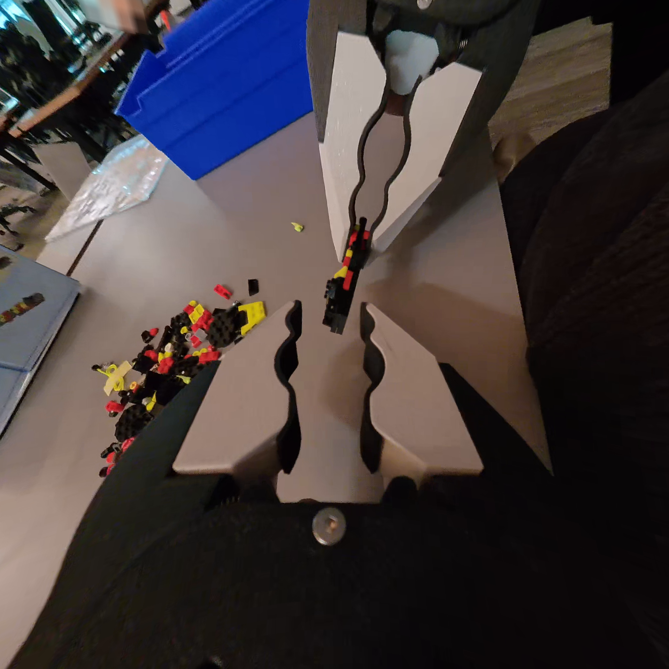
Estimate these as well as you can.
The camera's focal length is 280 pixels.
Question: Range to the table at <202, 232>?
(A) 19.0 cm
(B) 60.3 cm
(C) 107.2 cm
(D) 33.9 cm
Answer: D

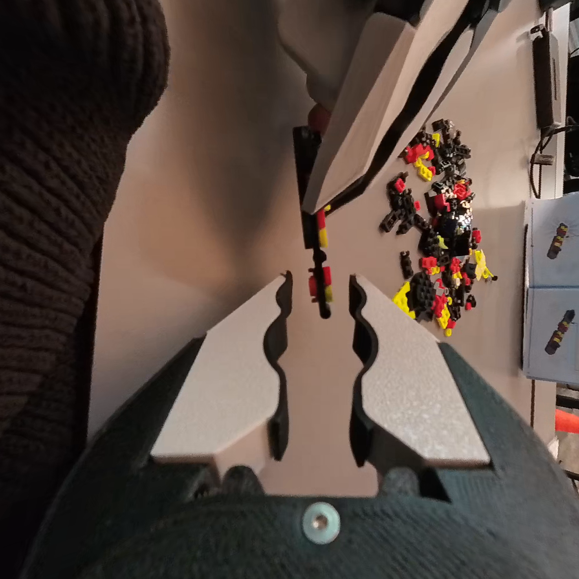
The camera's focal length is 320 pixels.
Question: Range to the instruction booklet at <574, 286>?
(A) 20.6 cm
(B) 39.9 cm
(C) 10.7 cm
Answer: B

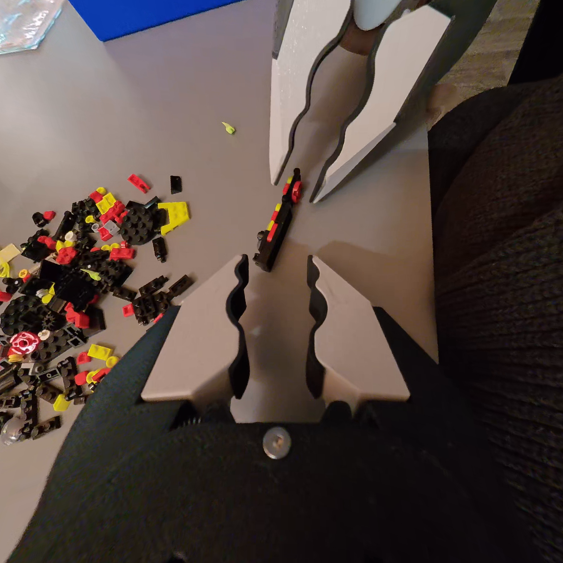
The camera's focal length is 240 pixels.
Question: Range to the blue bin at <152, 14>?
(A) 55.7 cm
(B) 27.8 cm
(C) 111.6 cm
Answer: B

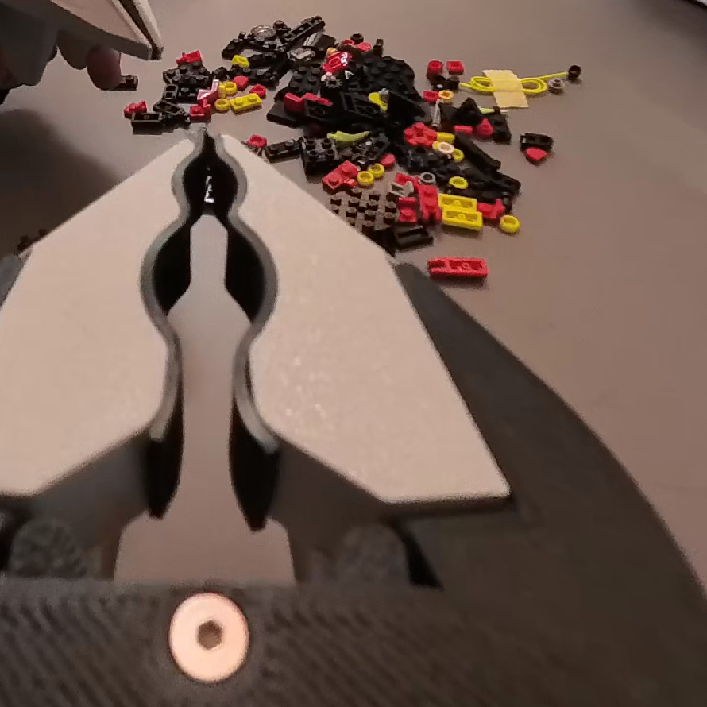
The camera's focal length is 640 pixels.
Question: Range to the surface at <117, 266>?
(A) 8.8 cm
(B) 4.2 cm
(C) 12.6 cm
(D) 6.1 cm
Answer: A

